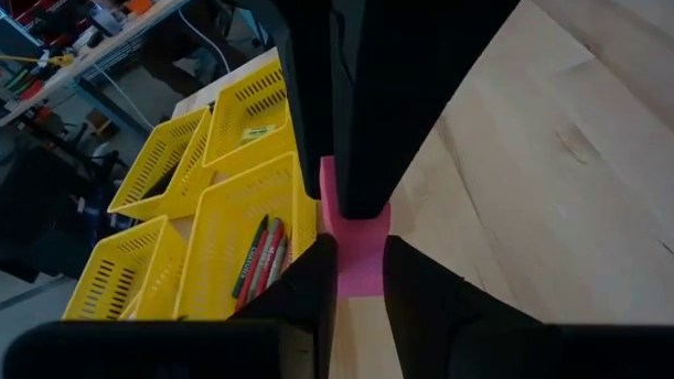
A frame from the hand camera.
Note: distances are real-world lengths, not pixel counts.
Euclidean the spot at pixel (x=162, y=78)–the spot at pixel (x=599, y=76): 2639 mm
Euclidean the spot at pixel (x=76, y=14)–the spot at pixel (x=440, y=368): 2886 mm
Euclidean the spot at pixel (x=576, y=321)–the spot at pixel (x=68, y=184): 2358 mm
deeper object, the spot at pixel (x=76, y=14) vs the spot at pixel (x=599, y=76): The spot at pixel (x=76, y=14)
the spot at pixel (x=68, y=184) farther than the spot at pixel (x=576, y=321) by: 1721 mm
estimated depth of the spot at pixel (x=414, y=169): 324 mm
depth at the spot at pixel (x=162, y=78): 2423 mm
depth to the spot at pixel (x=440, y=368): 65 mm
